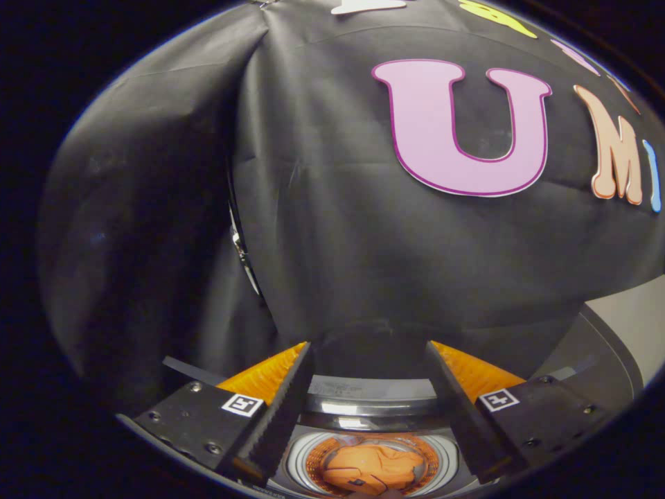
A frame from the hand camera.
the point at (528, 292)-the point at (445, 351) closer to camera = The point at (445, 351).
Euclidean the point at (521, 152)–the point at (512, 234) = 169 mm.
the point at (512, 234) or the point at (521, 152) farther away = The point at (512, 234).
the point at (270, 319) depth = 397 mm.
depth to the point at (550, 339) = 315 mm.
the point at (445, 351) ↔ the point at (528, 292) distance = 387 mm.
the point at (270, 319) ↔ the point at (231, 212) distance = 231 mm.
the point at (231, 212) range from camera = 367 mm.
